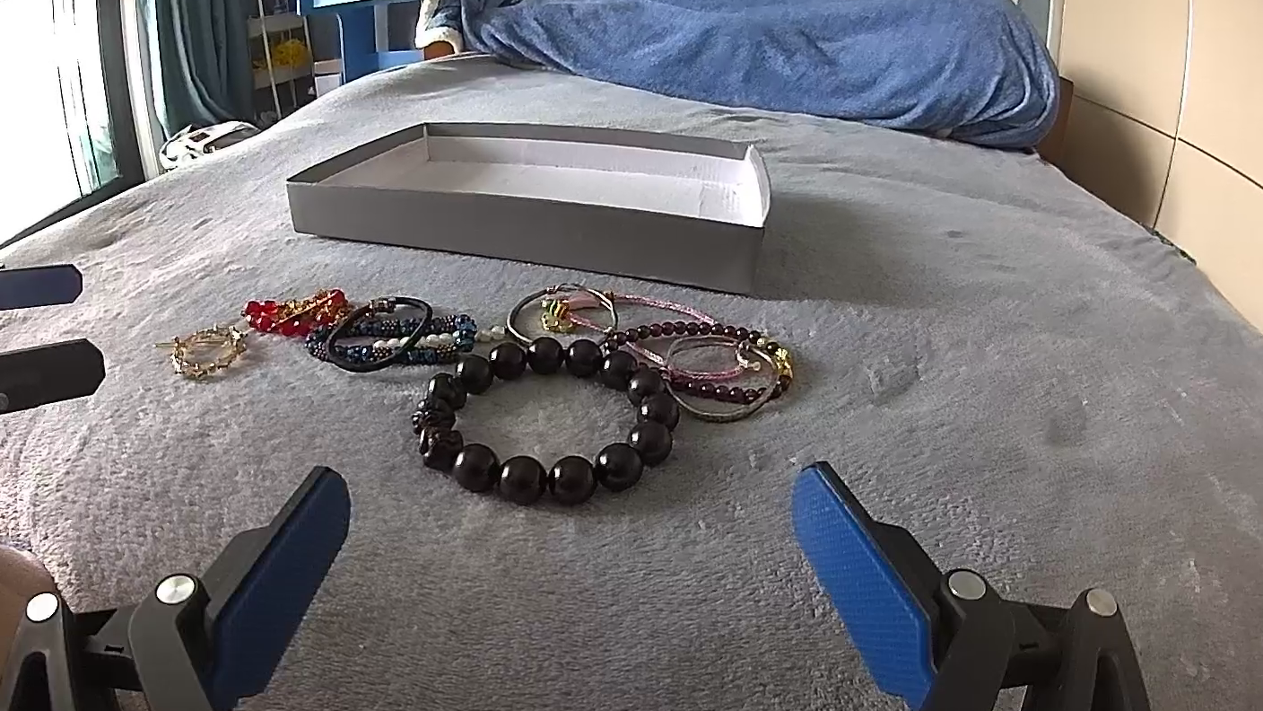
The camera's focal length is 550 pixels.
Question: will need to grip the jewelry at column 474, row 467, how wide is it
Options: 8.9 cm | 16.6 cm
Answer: 8.9 cm

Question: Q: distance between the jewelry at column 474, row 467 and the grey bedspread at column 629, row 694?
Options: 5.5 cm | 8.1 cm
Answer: 8.1 cm

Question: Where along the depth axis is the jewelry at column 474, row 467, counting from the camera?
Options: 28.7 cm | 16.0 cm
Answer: 16.0 cm

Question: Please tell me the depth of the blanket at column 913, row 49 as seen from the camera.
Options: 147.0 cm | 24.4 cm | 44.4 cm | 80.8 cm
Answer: 80.8 cm

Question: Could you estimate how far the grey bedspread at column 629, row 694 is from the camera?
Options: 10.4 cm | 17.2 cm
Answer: 10.4 cm

